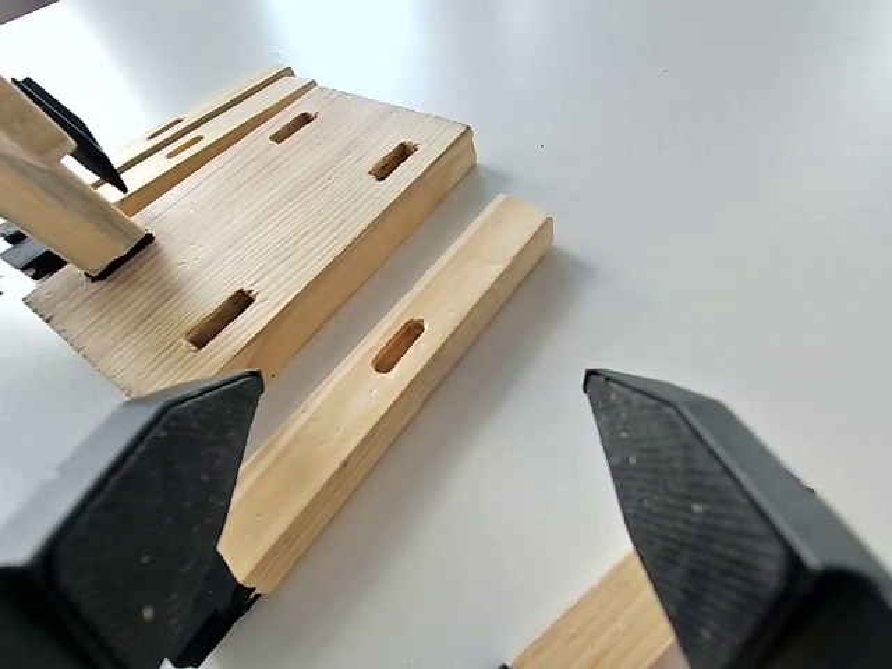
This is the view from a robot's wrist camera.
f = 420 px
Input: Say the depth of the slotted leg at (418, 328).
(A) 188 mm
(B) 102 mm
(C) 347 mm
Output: A
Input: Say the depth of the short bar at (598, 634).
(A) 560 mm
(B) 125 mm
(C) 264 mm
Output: B
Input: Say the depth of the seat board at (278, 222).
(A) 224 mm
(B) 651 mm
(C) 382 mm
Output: A
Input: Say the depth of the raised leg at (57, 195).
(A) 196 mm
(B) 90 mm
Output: A
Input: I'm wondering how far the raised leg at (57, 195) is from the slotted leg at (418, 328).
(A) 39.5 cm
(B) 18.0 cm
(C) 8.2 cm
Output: B
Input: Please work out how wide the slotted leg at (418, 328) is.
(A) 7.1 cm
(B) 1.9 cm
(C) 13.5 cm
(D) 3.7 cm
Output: D
